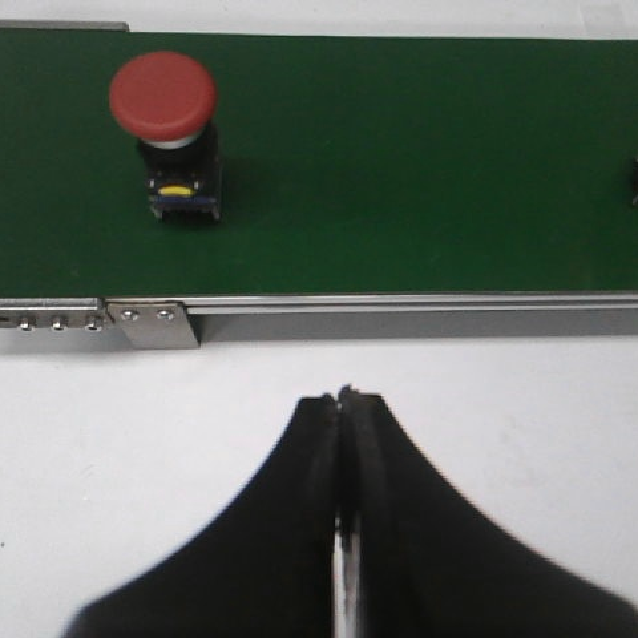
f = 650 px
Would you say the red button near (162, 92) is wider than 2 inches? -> No
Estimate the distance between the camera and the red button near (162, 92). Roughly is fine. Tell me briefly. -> Looks like 10 inches.
